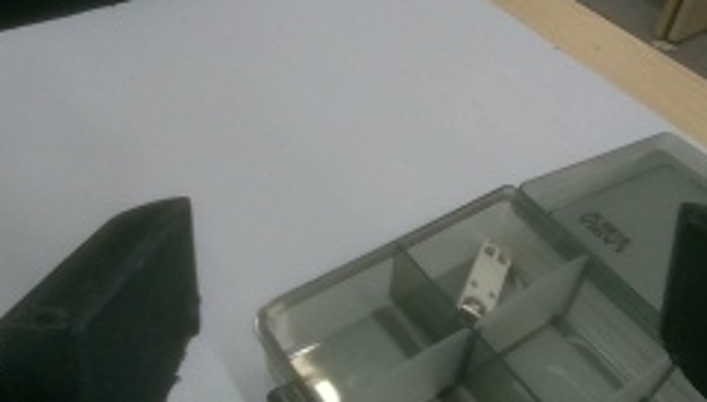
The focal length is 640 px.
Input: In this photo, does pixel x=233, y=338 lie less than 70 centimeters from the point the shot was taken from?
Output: yes
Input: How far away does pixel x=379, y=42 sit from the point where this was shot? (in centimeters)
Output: 43.8 centimeters
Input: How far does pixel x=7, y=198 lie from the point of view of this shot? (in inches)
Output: 12.7 inches
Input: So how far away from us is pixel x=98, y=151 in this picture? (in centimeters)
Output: 35.0 centimeters
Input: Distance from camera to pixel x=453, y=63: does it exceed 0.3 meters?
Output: yes
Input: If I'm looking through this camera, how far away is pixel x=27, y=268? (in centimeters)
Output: 29.5 centimeters
